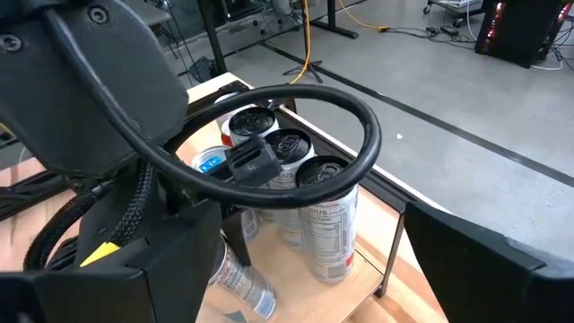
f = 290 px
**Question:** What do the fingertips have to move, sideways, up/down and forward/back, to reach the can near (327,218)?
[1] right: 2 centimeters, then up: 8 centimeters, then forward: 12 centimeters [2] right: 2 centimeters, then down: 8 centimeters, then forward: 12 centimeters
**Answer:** 2

